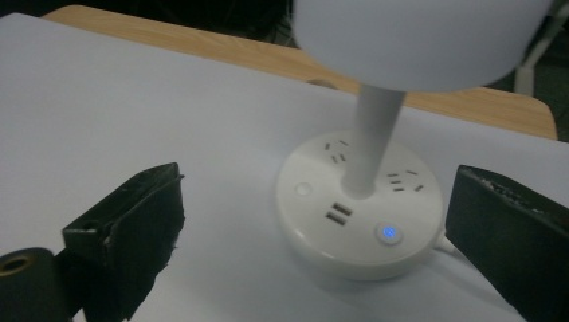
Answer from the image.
Give me the range from the camera to pixel (132, 27). In m, please.
Around 0.487 m
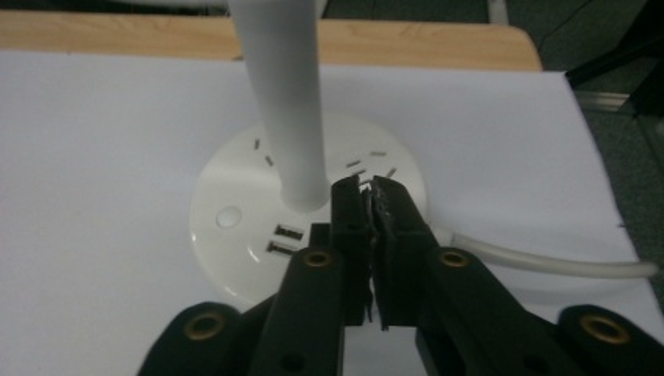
Give me the range from the camera to the small round button at (229, 216). In m, please.
Around 0.162 m
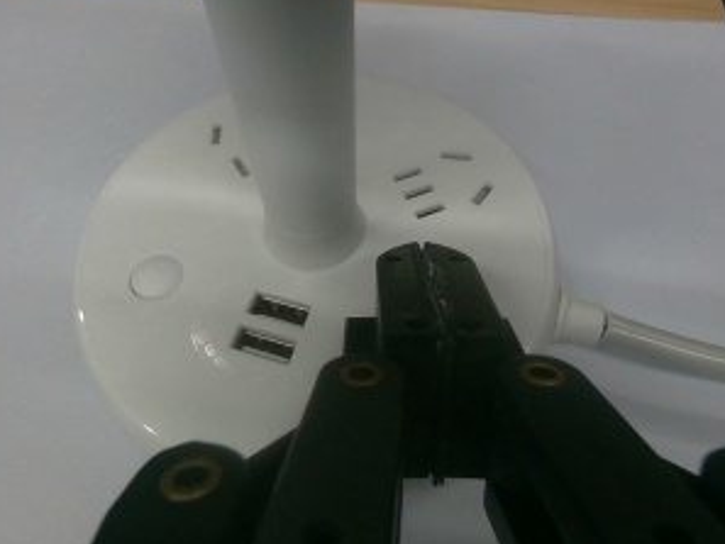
Give me the range from the camera to the round button at (155, 274). In m, please.
Around 0.124 m
